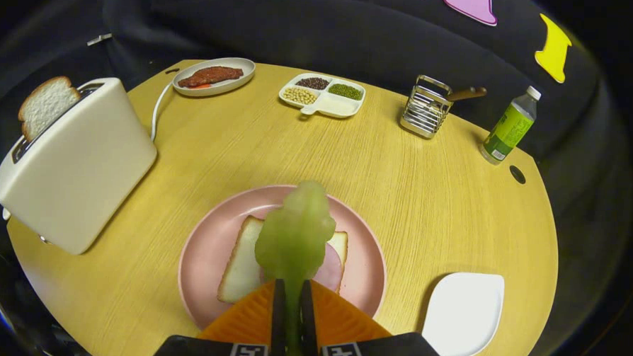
the bread @ <241, 270> further than 40 centimetres from cam
Answer yes or no.
No

What's the camera's distance to the pink plate @ <204, 260> (centimetres)?
Around 20.3 centimetres

In three-dimensional space, how far apart are the pink plate @ <204, 260> and the bread @ <241, 270> (centimetres)?
Around 4.4 centimetres

Along the viewing direction, how far away is point <319, 148> (centimetres)?
Around 35.6 centimetres

Is point <186, 224> further back in the scene than point <448, 140>? Answer yes or no.
No

